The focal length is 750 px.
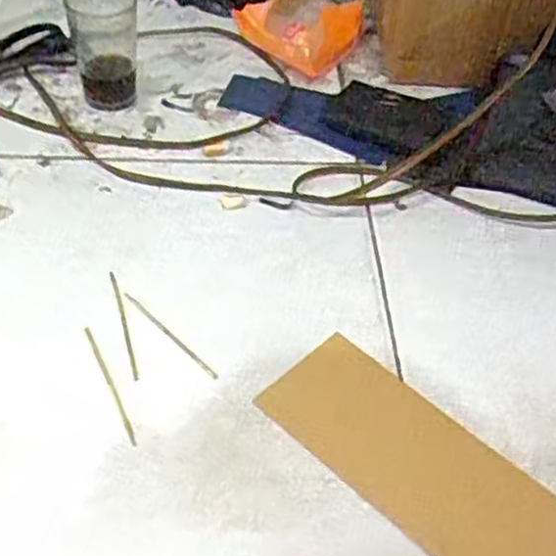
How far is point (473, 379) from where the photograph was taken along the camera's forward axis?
557 millimetres

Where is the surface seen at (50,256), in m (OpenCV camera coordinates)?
(-0.180, -0.017, 0.593)

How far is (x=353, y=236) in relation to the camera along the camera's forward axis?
63.5 centimetres

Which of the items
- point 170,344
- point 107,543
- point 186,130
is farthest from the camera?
point 186,130

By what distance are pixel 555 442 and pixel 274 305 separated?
0.22 meters

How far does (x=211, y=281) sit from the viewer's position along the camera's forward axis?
0.59m

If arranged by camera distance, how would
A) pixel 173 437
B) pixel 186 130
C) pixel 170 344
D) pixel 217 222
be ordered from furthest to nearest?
pixel 186 130
pixel 217 222
pixel 170 344
pixel 173 437

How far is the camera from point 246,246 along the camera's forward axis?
0.62 metres

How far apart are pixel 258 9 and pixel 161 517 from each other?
21.78 inches

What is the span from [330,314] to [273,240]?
0.09 metres

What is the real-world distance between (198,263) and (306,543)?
9.39 inches

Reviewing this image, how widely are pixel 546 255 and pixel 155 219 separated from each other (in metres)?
0.34

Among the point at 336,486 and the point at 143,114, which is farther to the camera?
the point at 143,114

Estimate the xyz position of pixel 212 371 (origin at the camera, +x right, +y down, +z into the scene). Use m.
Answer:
(-0.046, 0.066, 0.533)

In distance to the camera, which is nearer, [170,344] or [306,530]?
[306,530]

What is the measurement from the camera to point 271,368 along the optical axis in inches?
20.93

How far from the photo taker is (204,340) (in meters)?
0.55

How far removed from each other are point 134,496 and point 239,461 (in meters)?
0.07

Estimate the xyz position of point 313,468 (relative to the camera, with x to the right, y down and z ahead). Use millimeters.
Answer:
(23, 123, 485)

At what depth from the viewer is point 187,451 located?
0.49 meters

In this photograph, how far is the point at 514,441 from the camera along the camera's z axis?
517 mm

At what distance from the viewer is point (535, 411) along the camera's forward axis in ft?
1.74

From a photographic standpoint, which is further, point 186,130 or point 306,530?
point 186,130
